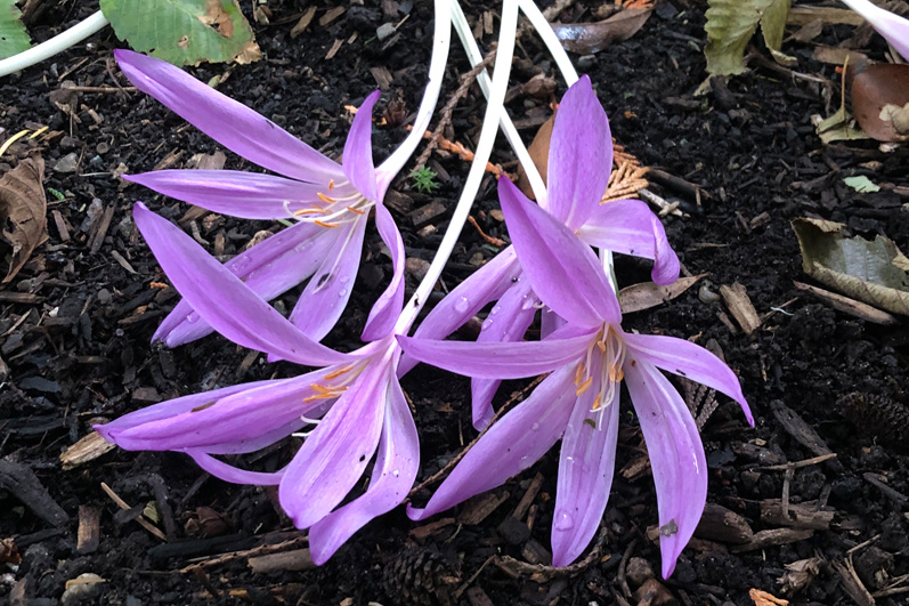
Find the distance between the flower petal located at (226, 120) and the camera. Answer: The camera is 0.276 meters from the flower petal located at (226, 120).
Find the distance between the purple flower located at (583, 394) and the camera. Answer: The camera is 0.272 meters from the purple flower located at (583, 394).
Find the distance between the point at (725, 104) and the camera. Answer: The camera is 0.366 meters from the point at (725, 104).
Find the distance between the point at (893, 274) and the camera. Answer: The camera is 0.322 meters from the point at (893, 274).
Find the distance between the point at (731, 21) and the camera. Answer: The camera is 0.370 meters from the point at (731, 21).
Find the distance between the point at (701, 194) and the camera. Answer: The camera is 0.347 meters from the point at (701, 194).
